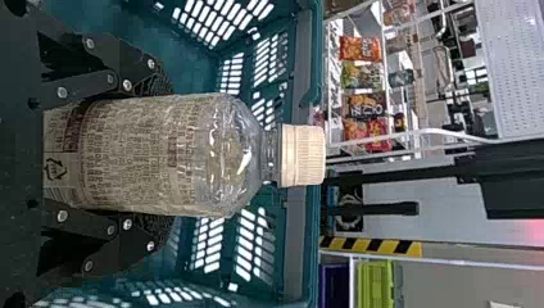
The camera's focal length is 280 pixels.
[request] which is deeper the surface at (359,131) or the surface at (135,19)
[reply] the surface at (359,131)
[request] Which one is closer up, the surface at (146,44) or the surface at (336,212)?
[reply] the surface at (146,44)
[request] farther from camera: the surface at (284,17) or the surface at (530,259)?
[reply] the surface at (530,259)
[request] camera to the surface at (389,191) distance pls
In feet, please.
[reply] 6.5 feet
